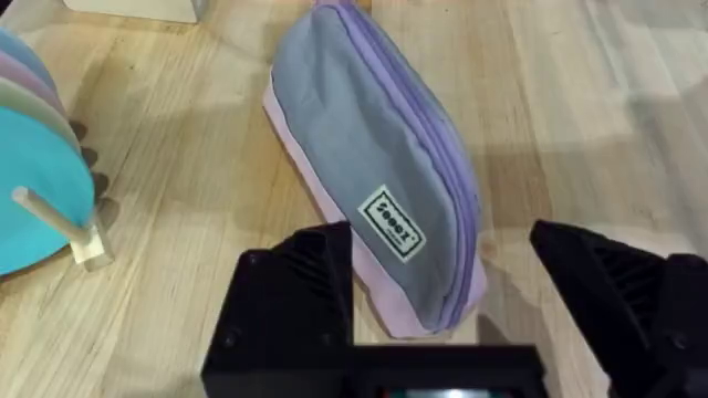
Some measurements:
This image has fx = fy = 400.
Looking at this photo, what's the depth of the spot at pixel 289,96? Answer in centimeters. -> 24.8
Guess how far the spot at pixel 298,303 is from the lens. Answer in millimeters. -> 137
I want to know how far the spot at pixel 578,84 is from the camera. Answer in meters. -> 0.360
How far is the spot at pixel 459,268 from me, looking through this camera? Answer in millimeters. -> 188
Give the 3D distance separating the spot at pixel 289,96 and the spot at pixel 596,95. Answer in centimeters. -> 27.7
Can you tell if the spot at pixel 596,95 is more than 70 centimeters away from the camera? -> no
